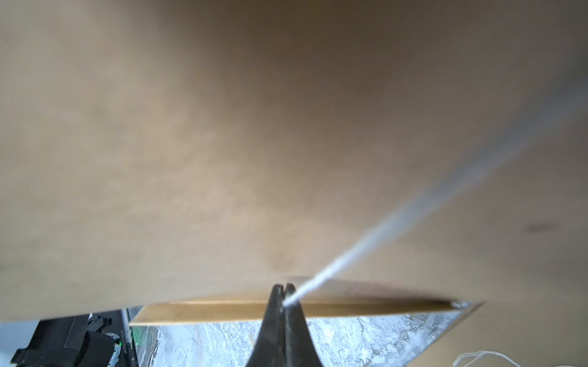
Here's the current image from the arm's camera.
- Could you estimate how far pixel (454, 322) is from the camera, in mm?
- I'd estimate 276 mm.
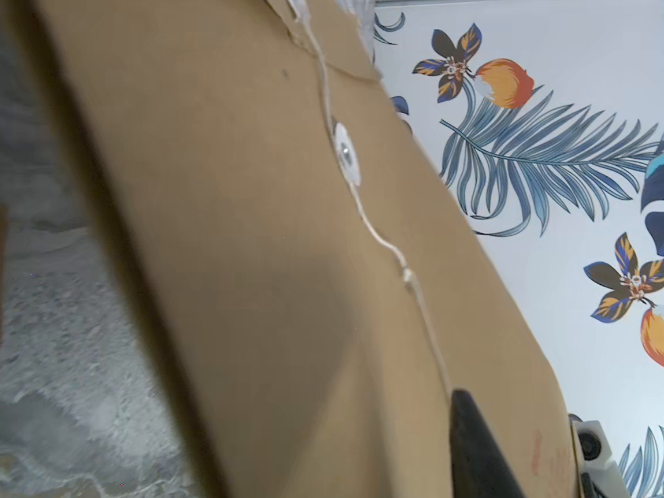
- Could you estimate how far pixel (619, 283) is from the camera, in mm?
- I'd estimate 492 mm.
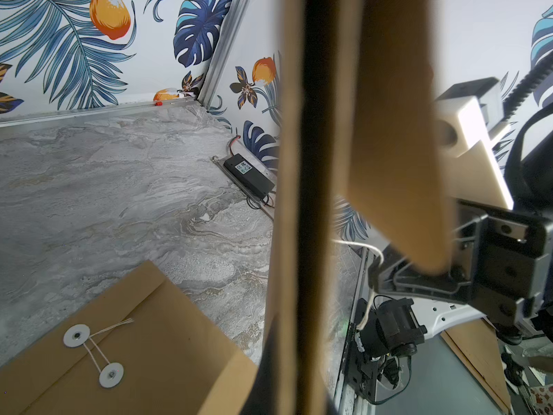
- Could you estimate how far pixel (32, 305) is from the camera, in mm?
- I'd estimate 309 mm.
